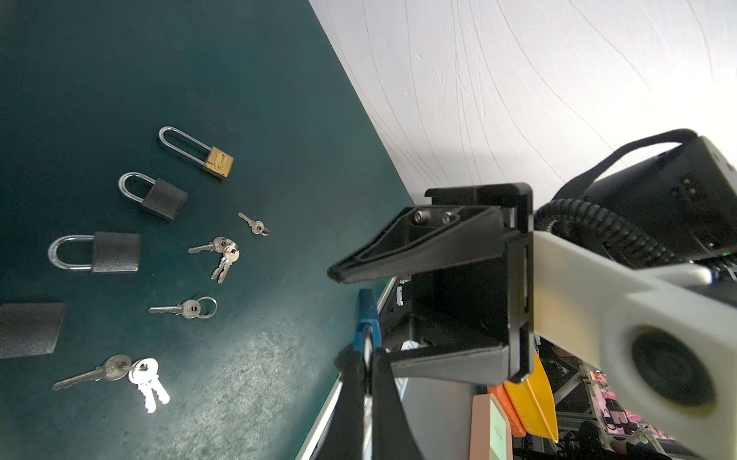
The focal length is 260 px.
Ignoring left and right, is the key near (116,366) up or down from the padlock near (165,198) in the picture? -> Down.
On the screen, to get to the lock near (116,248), which vertical direction does the key need to take? -> Up.
Is the padlock too wide to go between the gripper's fingers at their full opening of 0.01m? -> Yes.
In this wrist photo, which way must the padlock be shifted sideways to sit at the horizontal centre? -> Right.
right or left: to end up in the horizontal centre of the frame, which way does the key move? -> Right.
